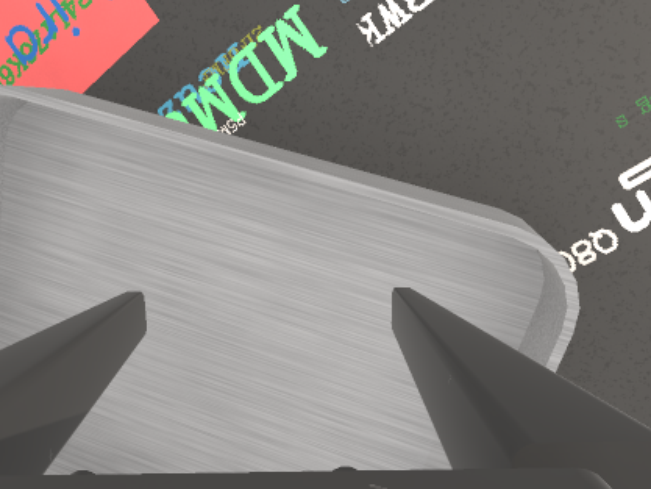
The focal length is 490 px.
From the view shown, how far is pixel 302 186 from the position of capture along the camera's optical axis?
0.627 feet

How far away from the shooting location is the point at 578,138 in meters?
0.17

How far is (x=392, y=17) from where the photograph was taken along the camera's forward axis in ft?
0.57

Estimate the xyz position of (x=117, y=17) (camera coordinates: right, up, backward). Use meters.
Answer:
(-0.082, 0.089, -0.188)

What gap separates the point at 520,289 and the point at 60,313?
203 mm

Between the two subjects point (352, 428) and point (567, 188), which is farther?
point (352, 428)

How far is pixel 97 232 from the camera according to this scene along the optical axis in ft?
0.69

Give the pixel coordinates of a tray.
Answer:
(222, 283)

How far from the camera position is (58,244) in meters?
0.21

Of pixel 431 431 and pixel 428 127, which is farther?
pixel 431 431

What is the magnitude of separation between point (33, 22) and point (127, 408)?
0.18 m

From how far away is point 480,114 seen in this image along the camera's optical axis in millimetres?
177

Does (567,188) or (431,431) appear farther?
(431,431)

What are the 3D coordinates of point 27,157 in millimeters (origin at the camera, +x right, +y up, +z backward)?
(-130, 38, -207)

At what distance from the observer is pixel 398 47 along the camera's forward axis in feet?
0.58

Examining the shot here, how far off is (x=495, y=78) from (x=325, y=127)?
0.205ft

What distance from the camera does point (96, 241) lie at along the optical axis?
0.695ft

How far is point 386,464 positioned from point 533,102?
0.16 m
